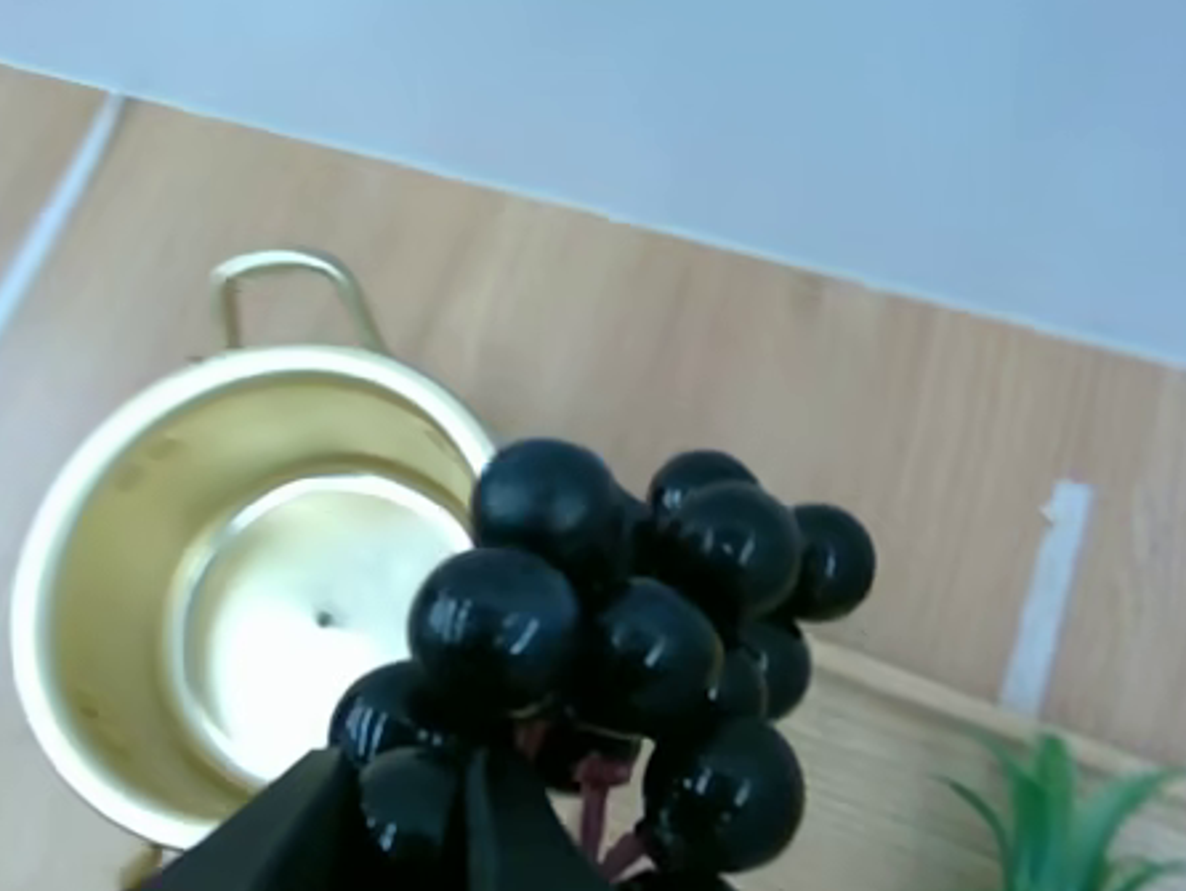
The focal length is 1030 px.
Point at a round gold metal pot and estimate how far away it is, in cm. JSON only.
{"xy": [232, 546], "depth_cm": 39.6}
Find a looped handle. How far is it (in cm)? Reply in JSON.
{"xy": [277, 259], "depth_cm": 33.6}
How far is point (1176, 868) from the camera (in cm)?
31.0
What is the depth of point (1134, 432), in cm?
36.6
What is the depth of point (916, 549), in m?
0.364
